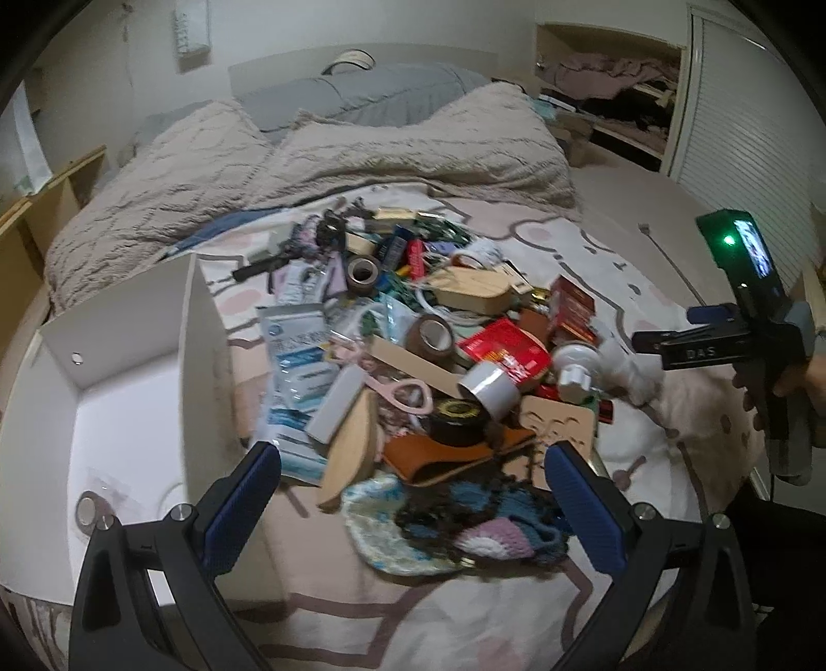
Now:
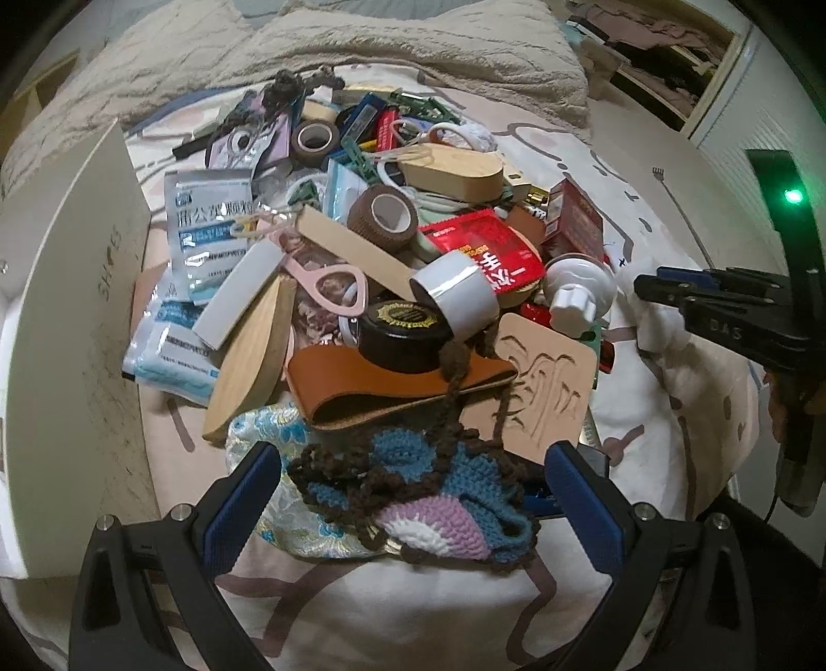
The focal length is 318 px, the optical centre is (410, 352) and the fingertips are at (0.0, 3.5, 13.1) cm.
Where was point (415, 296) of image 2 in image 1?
[462, 395]
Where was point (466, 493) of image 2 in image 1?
[512, 515]
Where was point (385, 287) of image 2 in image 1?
[440, 390]
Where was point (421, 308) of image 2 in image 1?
[467, 403]
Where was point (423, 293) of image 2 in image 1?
[467, 393]
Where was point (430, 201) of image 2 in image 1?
[460, 318]
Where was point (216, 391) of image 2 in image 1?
[327, 473]
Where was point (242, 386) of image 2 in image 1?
[350, 467]
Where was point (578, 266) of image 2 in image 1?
[574, 350]
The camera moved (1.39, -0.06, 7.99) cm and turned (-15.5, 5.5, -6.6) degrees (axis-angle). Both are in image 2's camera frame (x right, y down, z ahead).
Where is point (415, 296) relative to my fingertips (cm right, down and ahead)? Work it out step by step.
In image 1: (462, 395)
Lens distortion: small
Without the rotation = (462, 395) rotated by (15.5, -5.5, 6.6) degrees = (431, 312)
Disparity in x = 431 − 415 = 16 px
Pixels from centre = 431 − 410 = 21 px
Depth = (focal length × move right − pixels from centre × move ahead) ÷ disparity = (318 × 1.39 − 21 × 7.99) ÷ 16 = (442.02 − 167.79) ÷ 16 = 274.23 ÷ 16 = 17.1 cm
Right of the camera = (x − centre x) × depth ÷ focal length = (415 − 410) × 17.1 ÷ 318 = 0.3 cm
Down from the camera = (y − centre y) × depth ÷ focal length = (296 − 352) × 17.1 ÷ 318 = -3.0 cm
Offset = (right, down, depth) − fingertips = (0.3, -3.0, 17.1) − (0.0, 3.5, 13.1) = (0.3, -6.5, 4.0) cm
Would the fingertips close on that exact spot? no
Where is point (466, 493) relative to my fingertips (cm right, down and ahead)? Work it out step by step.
In image 1: (512, 515)
Lens distortion: too large to triangulate
Depth ≈ 11.8 cm
Right of the camera ≈ 2.3 cm
Down from the camera ≈ 5.7 cm
Offset = (right, down, depth) − fingertips = (2.3, 5.7, 11.8) − (0.0, 3.5, 13.1) = (2.3, 2.2, -1.3) cm
Would the fingertips close on that exact spot? maybe
